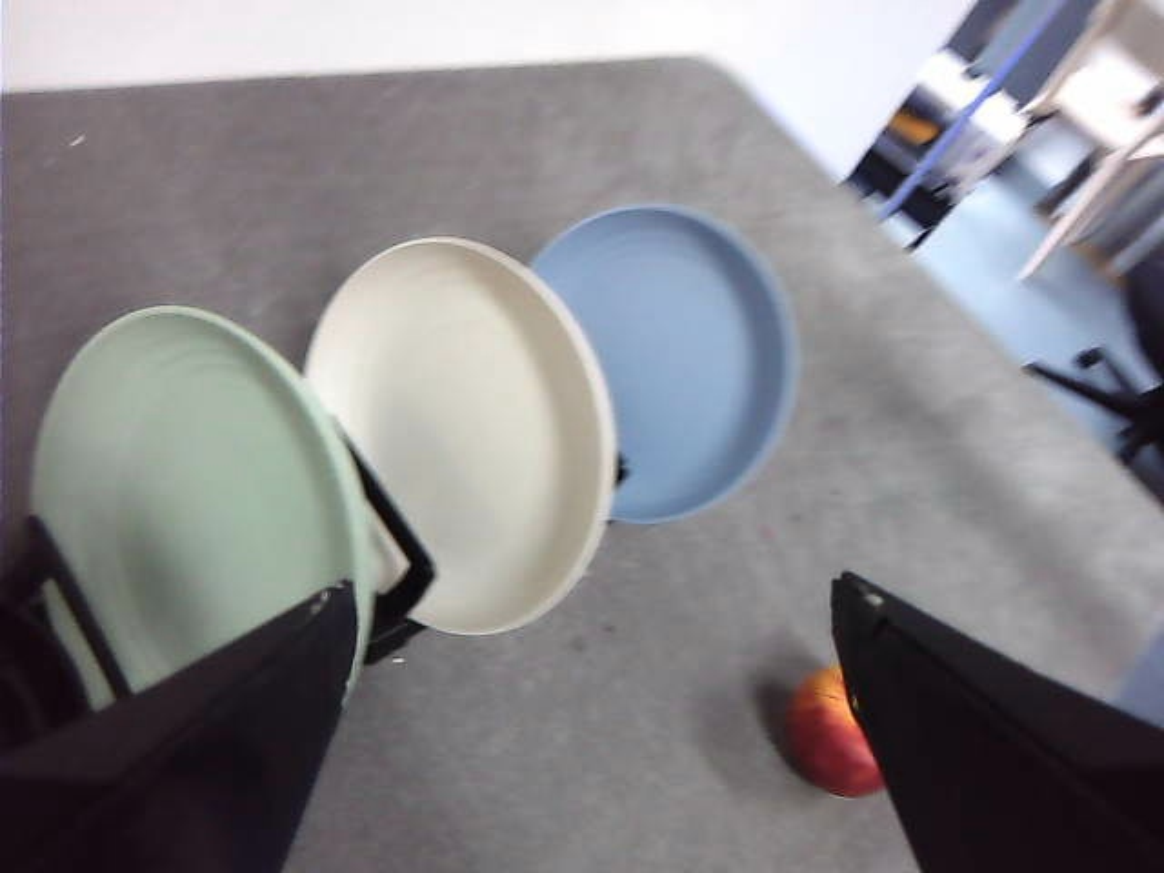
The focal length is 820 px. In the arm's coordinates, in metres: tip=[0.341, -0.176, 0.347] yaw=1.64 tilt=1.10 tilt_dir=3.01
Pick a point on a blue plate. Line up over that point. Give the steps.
Blue plate: pixel (684, 317)
Spot straight below the gripper: below the picture
Offset right in the picture ≈ 0.136 m
Offset up in the picture ≈ 0.333 m
Picture right, in the arm's axes = (cos(yaw), sin(yaw)) = (cos(1.64), sin(1.64)) = (-0.069, 0.998)
Picture up, in the arm's axes = (-sin(yaw), cos(yaw)) = (-0.998, -0.069)
Move = offset right × picture right + offset up × picture up = 0.136 × (-0.069, 0.998) + 0.333 × (-0.998, -0.069) = (-0.342, 0.113) m
New position = tip + move = (0.341, -0.176) + (-0.342, 0.113) = (-0.001, -0.063) m
Distance to move = √((-0.342)² + 0.113²) = 0.360 m
Lined up already (within 0.02 m)? 0.360 ≥ 0.02, so no
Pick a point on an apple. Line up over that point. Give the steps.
Apple: pixel (830, 750)
Spot straight below the gripper: below the picture
Offset right in the picture ≈ 0.256 m
Offset up in the picture ≈ 0.109 m
Picture right, in the arm's axes = (cos(yaw), sin(yaw)) = (cos(1.64), sin(1.64)) = (-0.069, 0.998)
Picture up, in the arm's axes = (-sin(yaw), cos(yaw)) = (-0.998, -0.069)
Move = offset right × picture right + offset up × picture up = 0.256 × (-0.069, 0.998) + 0.109 × (-0.998, -0.069) = (-0.126, 0.248) m
New position = tip + move = (0.341, -0.176) + (-0.126, 0.248) = (0.215, 0.072) m
Distance to move = √((-0.126)² + 0.248²) = 0.278 m
Lined up already (within 0.02 m)? 0.278 ≥ 0.02, so no
